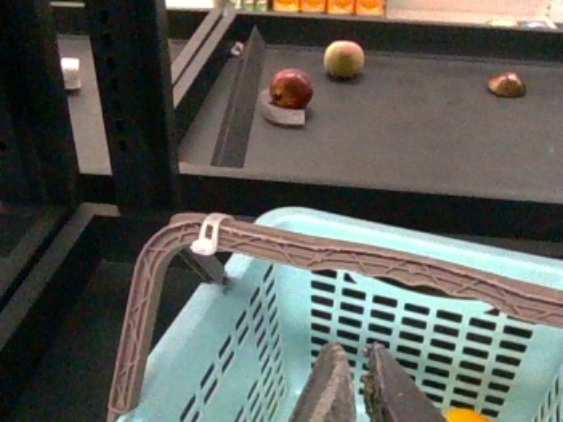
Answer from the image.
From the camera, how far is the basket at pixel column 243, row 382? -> 49.3 cm.
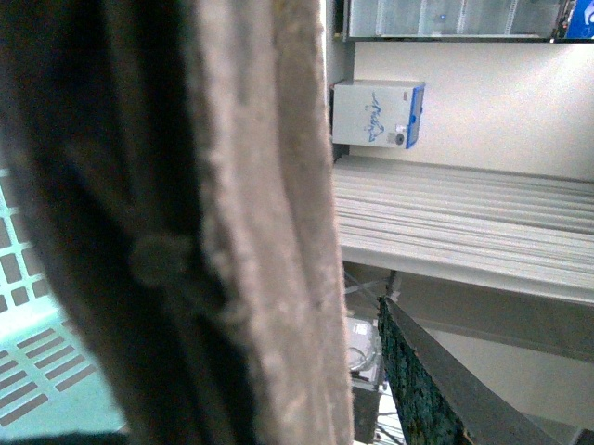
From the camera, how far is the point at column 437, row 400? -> 6.5 cm.
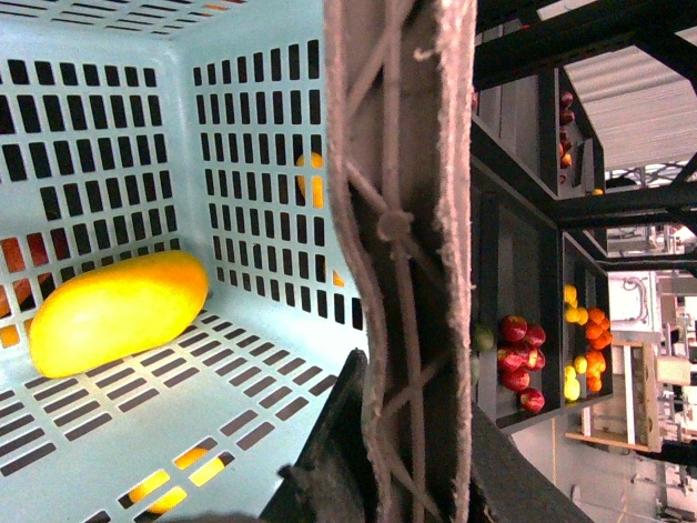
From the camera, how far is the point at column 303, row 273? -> 30.9 cm.
